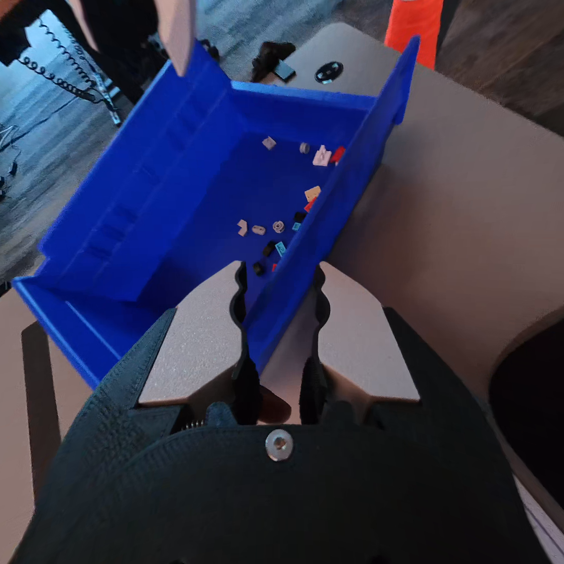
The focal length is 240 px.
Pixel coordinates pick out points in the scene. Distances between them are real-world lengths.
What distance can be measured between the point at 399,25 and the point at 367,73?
76.5cm

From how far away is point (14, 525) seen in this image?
25.4 cm

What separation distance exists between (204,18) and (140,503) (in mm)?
2791

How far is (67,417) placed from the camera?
0.897ft

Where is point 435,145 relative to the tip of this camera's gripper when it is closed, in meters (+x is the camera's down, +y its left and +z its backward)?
(-0.120, -0.146, -0.082)

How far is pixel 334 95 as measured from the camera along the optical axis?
0.215m

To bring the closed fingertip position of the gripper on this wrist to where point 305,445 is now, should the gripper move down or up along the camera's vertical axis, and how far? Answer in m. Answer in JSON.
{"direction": "down", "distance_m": 0.044}

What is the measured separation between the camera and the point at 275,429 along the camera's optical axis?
0.052 metres

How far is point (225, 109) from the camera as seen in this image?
279mm

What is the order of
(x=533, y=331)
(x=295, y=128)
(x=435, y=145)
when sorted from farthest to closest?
(x=295, y=128) → (x=435, y=145) → (x=533, y=331)

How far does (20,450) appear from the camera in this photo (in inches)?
11.07

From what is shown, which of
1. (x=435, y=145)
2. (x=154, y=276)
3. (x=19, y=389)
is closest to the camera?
(x=435, y=145)

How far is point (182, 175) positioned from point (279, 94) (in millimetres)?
134

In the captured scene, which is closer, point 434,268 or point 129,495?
point 129,495

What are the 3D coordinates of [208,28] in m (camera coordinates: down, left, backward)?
(-1.895, 0.547, -1.766)

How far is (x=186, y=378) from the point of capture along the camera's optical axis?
6.7 cm

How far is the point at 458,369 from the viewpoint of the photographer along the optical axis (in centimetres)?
17.2

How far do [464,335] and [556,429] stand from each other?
0.064 meters

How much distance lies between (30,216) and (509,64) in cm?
300.1

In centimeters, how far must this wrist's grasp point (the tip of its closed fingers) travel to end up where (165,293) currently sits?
19.1

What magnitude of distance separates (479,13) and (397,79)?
1.645 meters

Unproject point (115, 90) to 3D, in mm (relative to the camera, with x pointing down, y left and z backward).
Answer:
(-1564, 1367, -1937)

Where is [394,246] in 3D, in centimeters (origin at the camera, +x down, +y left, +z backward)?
(-3.2, -10.1, -21.1)

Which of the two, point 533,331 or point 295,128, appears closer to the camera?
point 533,331

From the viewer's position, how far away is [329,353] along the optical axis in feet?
0.242

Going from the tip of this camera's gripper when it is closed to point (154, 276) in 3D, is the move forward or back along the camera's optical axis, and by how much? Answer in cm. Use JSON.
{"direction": "forward", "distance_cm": 14.5}

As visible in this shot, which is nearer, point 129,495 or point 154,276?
point 129,495
